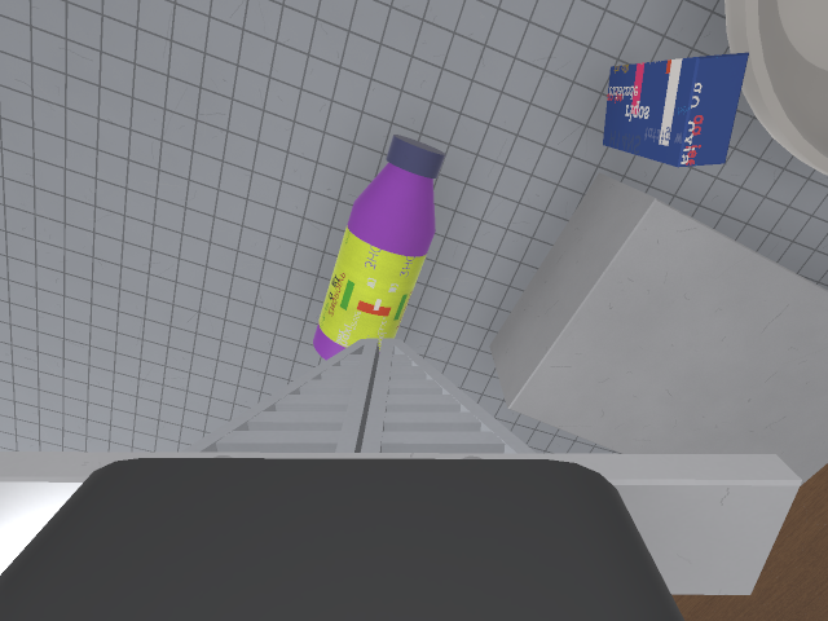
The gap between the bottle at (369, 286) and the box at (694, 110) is 0.09m.
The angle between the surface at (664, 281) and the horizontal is 0 deg.
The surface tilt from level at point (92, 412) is 0 deg.
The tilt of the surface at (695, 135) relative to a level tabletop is 0 deg.
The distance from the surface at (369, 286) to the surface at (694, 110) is 0.17m.
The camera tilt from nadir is 26 deg.
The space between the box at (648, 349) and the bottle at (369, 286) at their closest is 0.07m.
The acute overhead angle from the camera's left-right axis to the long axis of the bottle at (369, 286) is 70 deg.
